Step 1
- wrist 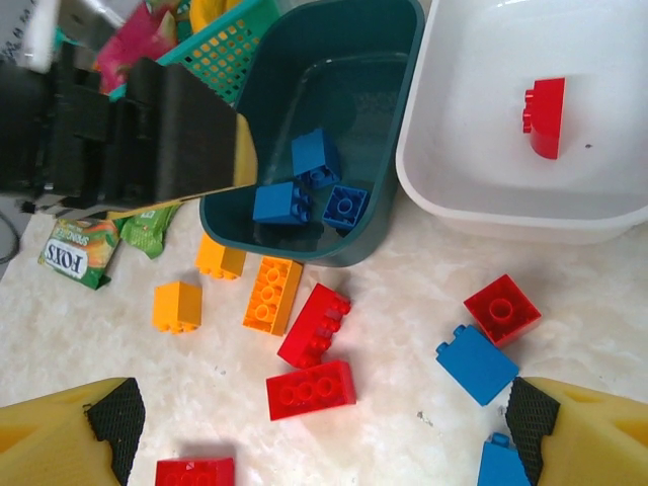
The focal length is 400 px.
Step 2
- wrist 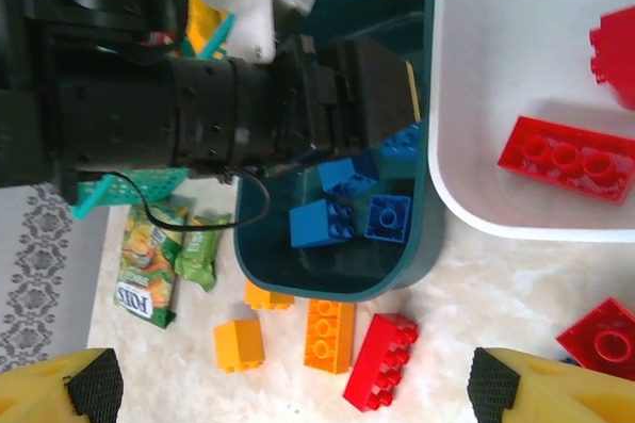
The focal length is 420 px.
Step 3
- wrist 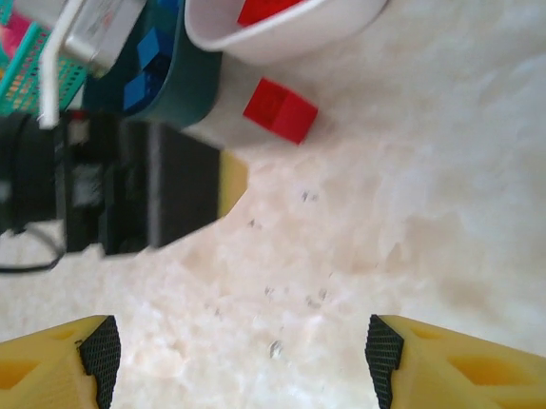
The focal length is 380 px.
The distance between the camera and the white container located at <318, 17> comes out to two hundred forty-five millimetres.
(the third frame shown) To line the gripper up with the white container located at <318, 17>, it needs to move fifty-one millimetres right.
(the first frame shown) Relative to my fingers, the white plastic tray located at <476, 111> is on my right.
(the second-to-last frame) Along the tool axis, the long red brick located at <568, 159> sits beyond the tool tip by one hundred fifty millimetres.
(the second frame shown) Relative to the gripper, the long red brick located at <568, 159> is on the right.
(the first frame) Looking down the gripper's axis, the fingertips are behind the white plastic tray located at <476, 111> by two hundred seventy-seven millimetres.
